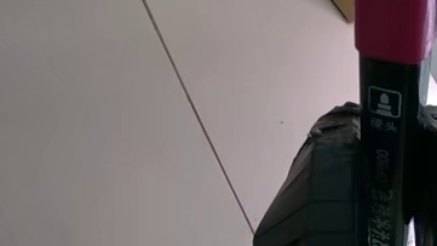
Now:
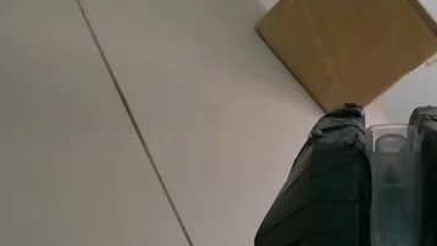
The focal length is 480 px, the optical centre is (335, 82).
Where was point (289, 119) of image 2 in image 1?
[300, 12]
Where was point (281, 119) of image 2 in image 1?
[291, 11]
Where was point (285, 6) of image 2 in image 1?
out of view
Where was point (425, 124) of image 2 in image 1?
on the gripper
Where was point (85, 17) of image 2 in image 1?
out of view
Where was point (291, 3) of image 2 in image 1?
out of view
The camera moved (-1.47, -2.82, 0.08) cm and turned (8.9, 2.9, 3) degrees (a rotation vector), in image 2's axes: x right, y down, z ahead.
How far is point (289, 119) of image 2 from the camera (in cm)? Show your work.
Same point in image 1: (300, 12)
Lens distortion: small
With the camera's turn undone = (300, 12) rotated by (-8.9, -2.9, -3) degrees = (274, 89)
Shift in y = 89 - 119 = -30 px
Pixels from centre = 89 - 82 = 7 px
Depth = (focal length * move down - pixels from centre * move ahead) / shift = (480 * (-2.82) - 7 * 0.08) / (-30) = (-1353.6 - 0.56) / (-30) = -1354.16 / (-30) = 45.1 cm
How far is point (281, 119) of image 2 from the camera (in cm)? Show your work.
Same point in image 1: (291, 11)
Lens distortion: small
With the camera's turn undone = (291, 11) rotated by (-8.9, -2.9, -3) degrees = (265, 89)
Shift in y = 89 - 119 = -30 px
Pixels from centre = 89 - 82 = 7 px
Depth = (focal length * move down - pixels from centre * move ahead) / shift = (480 * (-2.82) - 7 * 0.08) / (-30) = (-1353.6 - 0.56) / (-30) = -1354.16 / (-30) = 45.1 cm
